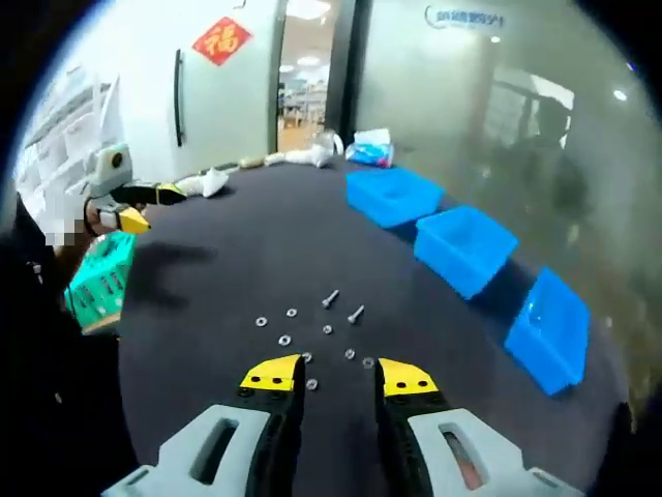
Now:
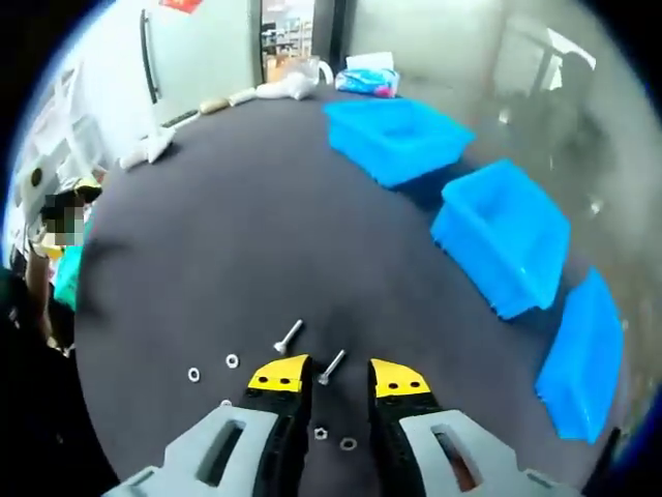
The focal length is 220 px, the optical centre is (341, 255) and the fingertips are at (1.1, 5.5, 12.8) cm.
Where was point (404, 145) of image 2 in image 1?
[396, 199]
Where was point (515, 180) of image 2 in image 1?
[476, 217]
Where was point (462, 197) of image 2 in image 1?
[434, 228]
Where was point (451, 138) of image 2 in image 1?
[430, 194]
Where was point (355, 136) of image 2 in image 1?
[362, 194]
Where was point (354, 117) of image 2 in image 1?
[361, 181]
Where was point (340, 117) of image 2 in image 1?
[351, 181]
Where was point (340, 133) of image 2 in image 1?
[352, 193]
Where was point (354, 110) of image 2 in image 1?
[361, 177]
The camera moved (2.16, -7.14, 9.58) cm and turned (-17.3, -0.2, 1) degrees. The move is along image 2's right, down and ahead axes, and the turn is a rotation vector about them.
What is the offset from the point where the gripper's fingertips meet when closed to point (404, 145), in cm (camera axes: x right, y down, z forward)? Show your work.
Same point in image 1: (396, 199)
Lens distortion: too large to triangulate
Depth by eye ≈ 17.7 cm
Right of the camera ≈ 5.8 cm
Down from the camera ≈ -10.1 cm
From the fingertips = (right, down, depth) − fingertips = (5.8, -10.1, 17.7) − (1.1, 5.5, 12.8) = (4.7, -15.6, 4.9) cm
If I closed now, would that point be between the fingertips? no
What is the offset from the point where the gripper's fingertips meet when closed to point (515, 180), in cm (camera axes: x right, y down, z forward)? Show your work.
Same point in image 1: (476, 217)
Lens distortion: too large to triangulate
Depth by eye ≈ 19.7 cm
Right of the camera ≈ 21.7 cm
Down from the camera ≈ -9.3 cm
From the fingertips = (right, down, depth) − fingertips = (21.7, -9.3, 19.7) − (1.1, 5.5, 12.8) = (20.6, -14.8, 6.9) cm
If I closed now, would that point be between the fingertips? no
